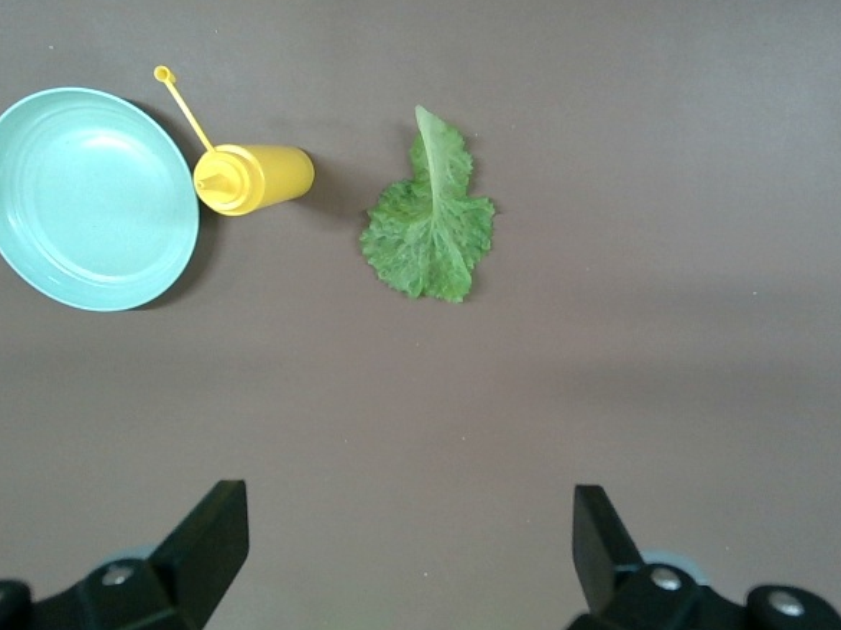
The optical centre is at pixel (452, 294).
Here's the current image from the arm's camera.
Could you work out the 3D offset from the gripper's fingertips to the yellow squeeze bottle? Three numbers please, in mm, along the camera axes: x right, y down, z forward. (-121, -138, 208)
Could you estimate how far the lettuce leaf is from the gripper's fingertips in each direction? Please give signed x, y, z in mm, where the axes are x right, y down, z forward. (-9, -119, 335)
